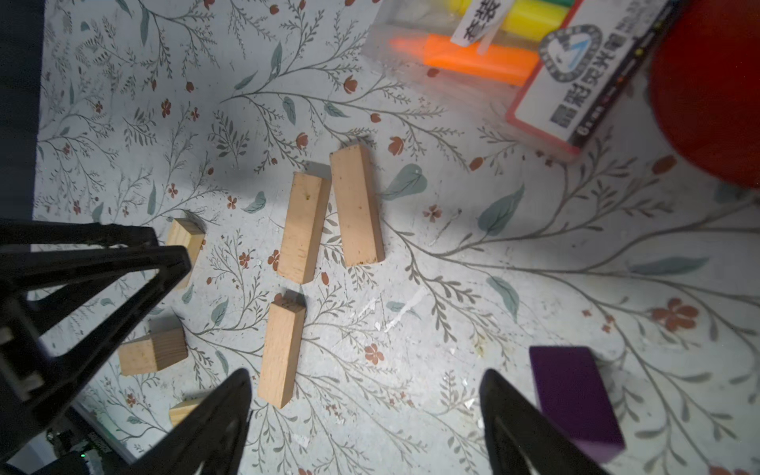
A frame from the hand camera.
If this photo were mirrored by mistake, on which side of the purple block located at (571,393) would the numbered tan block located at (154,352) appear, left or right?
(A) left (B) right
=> (B) right
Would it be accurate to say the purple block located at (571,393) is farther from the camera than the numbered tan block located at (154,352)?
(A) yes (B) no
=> (B) no
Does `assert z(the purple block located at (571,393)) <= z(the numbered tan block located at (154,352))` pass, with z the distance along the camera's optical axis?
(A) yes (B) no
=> (A) yes
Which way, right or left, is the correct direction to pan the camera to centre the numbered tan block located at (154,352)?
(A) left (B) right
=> (A) left
